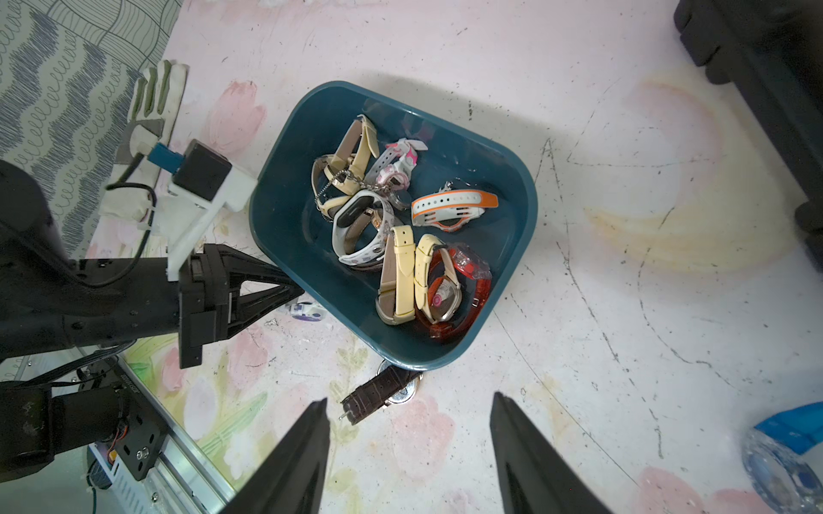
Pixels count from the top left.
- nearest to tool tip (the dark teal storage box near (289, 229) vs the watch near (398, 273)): The watch
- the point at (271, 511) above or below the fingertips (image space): Below
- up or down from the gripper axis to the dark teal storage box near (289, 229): Down
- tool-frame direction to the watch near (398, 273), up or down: Down
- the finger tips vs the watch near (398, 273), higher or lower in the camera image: Lower
